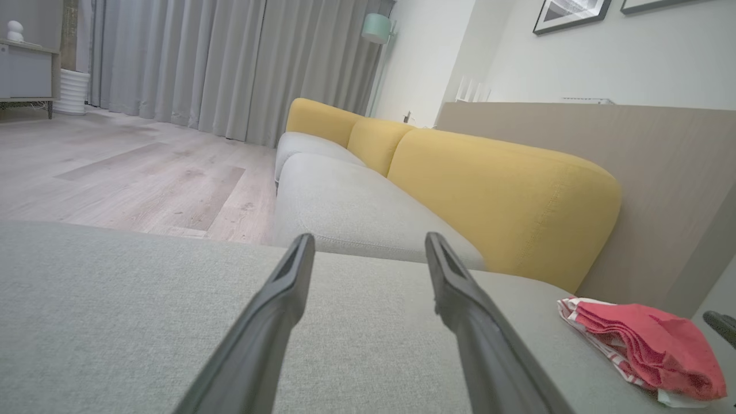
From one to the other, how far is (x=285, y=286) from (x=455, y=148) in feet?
3.856

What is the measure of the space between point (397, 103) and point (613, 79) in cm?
173.4

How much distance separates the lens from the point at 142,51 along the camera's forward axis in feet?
9.093

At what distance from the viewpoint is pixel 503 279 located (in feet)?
1.870

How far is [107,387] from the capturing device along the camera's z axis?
0.174 m

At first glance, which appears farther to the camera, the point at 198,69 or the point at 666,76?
the point at 198,69

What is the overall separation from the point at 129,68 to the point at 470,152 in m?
3.577

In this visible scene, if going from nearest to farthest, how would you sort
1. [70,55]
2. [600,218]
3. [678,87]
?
[600,218]
[678,87]
[70,55]

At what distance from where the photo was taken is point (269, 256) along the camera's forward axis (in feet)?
1.324

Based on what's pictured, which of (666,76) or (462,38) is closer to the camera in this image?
(666,76)

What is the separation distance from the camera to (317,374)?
0.229 metres

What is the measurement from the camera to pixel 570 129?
3.283 ft

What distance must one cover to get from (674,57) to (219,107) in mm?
3595

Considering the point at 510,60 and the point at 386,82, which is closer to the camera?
the point at 510,60

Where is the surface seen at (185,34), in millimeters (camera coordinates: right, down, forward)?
(-1886, -1923, 2821)

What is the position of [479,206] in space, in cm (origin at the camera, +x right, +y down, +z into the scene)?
(37.0, -4.3, 92.4)

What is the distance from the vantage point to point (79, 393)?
166 mm

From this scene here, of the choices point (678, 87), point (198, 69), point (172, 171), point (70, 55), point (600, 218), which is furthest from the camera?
point (198, 69)

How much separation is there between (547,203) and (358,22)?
342.9 cm

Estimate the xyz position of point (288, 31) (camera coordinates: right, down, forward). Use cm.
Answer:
(-87.7, -209.5, 306.9)

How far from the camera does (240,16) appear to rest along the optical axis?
289.4 cm

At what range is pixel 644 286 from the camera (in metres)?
0.723

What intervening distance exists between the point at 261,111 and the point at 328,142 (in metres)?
1.454
